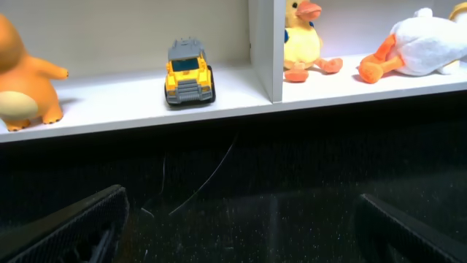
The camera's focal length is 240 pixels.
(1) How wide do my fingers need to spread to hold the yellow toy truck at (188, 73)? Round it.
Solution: approximately 0.05 meters
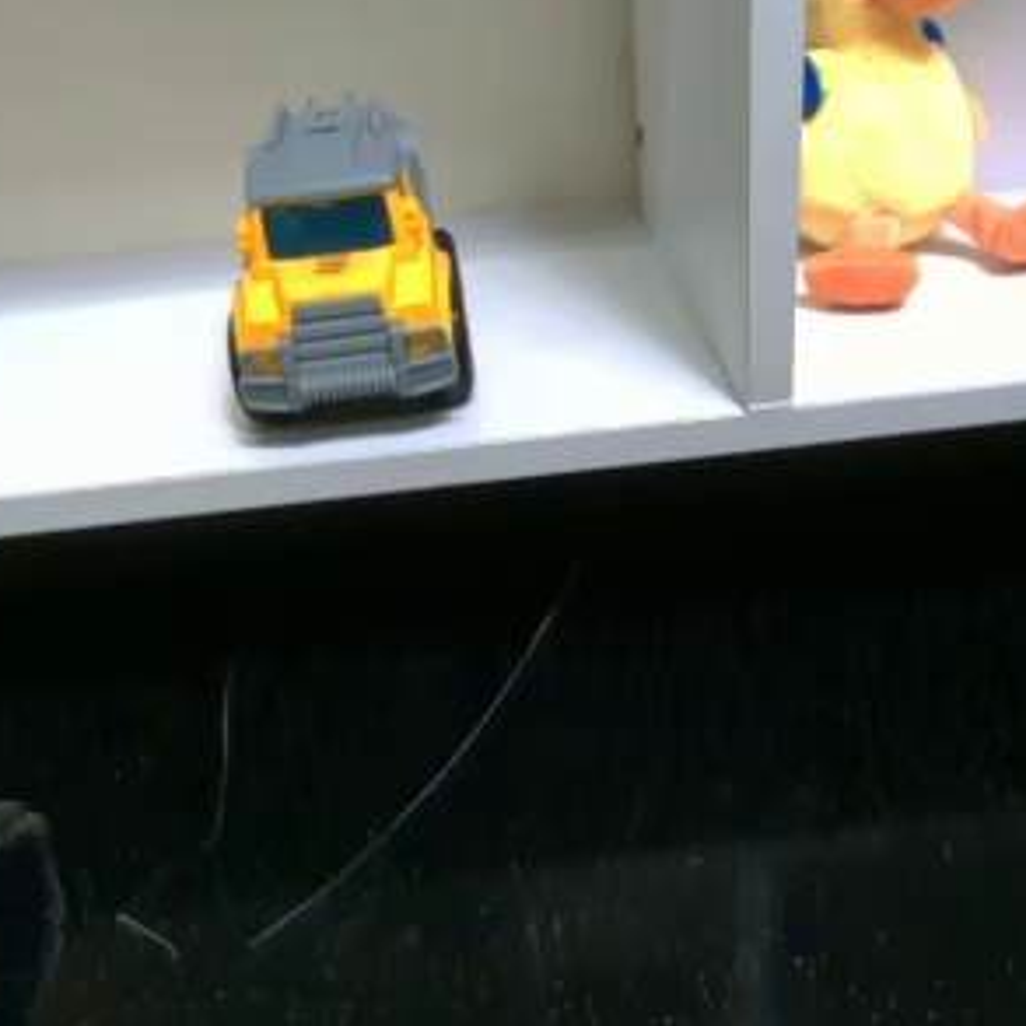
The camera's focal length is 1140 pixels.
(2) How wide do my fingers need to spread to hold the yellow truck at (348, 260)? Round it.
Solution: approximately 0.05 meters
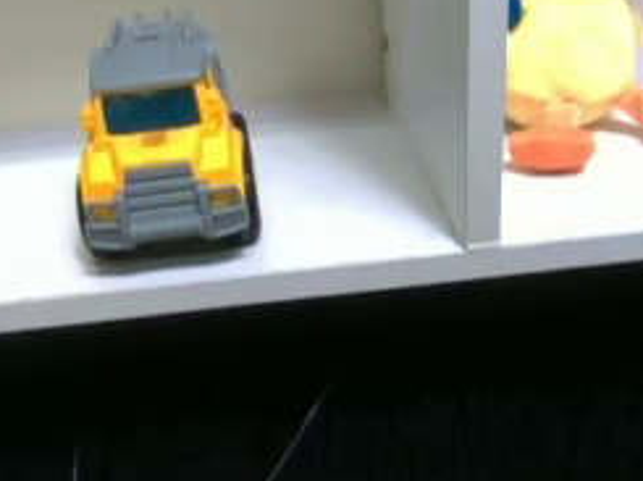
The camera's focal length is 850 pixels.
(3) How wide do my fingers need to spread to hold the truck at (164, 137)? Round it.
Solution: approximately 0.05 meters
